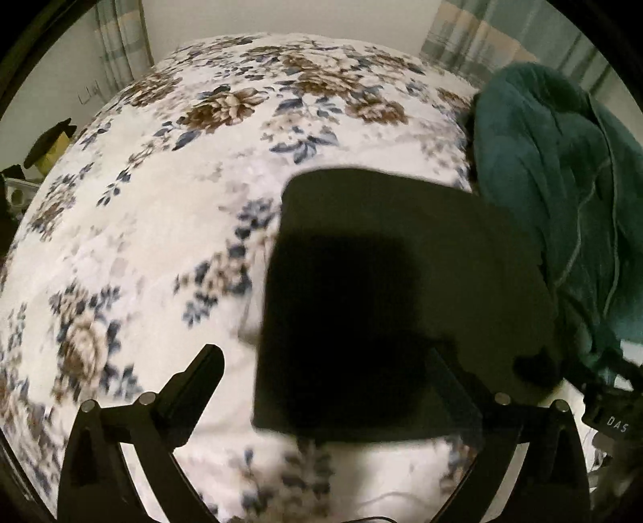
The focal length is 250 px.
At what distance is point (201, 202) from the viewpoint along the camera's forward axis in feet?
0.98

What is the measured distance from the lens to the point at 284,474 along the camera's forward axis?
0.643 ft

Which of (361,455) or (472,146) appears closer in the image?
(361,455)

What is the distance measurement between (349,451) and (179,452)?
0.19m

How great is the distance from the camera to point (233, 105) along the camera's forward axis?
0.39 meters

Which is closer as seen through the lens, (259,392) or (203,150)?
(259,392)

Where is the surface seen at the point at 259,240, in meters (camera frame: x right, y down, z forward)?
(-0.078, -0.039, 0.289)

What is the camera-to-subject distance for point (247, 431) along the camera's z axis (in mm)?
209

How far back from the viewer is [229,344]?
0.24 meters

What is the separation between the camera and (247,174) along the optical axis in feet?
1.06

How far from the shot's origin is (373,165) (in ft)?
1.15

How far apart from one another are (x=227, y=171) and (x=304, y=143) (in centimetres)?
12.8

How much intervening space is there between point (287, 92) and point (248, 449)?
0.60 m

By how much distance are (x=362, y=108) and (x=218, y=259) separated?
1.293 feet

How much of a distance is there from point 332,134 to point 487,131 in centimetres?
29.2

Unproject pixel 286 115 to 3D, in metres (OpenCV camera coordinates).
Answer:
(-0.069, -0.288, 0.381)

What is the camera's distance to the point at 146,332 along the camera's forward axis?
0.744ft

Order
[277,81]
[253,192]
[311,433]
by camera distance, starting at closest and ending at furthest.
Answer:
[311,433] → [253,192] → [277,81]

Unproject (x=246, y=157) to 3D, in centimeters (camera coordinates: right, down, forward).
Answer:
(-11.9, -17.8, 33.6)

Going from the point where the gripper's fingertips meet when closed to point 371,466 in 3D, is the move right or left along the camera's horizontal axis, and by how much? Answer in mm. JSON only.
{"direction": "right", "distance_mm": 54}

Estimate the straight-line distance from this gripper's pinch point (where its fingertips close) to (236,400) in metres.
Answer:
0.16

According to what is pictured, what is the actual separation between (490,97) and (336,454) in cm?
67.9

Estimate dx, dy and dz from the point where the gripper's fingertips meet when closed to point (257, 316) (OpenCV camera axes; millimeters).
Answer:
(-72, 11, 127)

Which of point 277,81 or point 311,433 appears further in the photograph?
point 277,81

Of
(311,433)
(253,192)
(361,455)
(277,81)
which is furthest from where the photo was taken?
(277,81)

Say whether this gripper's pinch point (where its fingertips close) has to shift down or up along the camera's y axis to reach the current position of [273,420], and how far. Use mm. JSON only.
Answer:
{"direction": "down", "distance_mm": 77}

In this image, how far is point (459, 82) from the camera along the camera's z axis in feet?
1.90
